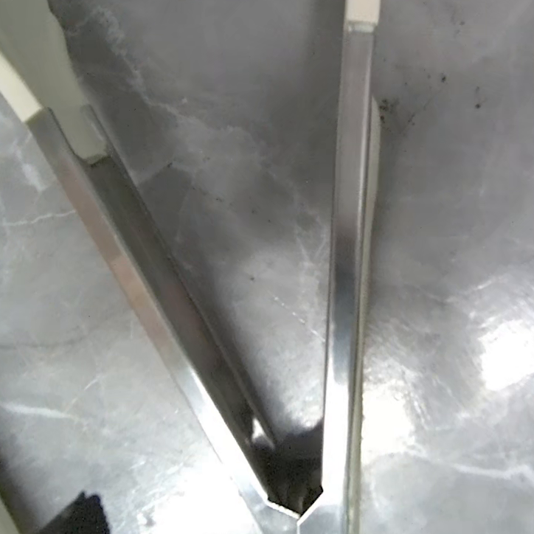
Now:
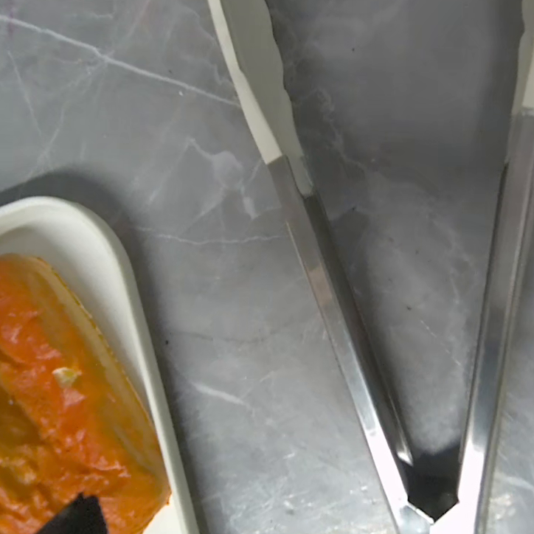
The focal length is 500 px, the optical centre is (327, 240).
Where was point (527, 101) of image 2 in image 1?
[354, 13]
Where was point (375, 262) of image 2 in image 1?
[205, 228]
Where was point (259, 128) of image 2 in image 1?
[2, 75]
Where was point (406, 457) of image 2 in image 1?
[268, 444]
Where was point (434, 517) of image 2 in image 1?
[300, 511]
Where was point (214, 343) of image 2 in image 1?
[18, 352]
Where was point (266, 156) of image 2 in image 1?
[21, 113]
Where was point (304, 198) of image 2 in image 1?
[88, 164]
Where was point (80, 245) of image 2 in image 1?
out of view
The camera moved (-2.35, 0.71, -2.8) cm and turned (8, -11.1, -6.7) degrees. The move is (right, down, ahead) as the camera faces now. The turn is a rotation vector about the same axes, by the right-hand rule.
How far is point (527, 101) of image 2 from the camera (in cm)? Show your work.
Match in image 1: (354, 13)
Lens distortion: small, but non-square pixels can throw off triangulation
Depth by eye ≈ 13.5 cm
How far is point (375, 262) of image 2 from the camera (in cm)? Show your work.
Match in image 1: (205, 228)
Lens distortion: small
With the camera's turn undone = (205, 228) rotated by (-8, 11.1, 6.7) degrees = (302, 289)
Disparity in x = 302 - 375 = -73 px
Pixels from centre = 302 - 327 = -25 px
Depth = (focal length × move right - pixels from centre × move ahead) / disparity = (500 × (-2.35) - (-25) × (-2.8)) / (-73) = (-1175 - 70) / (-73) = -1245 / (-73) = 17.1 cm
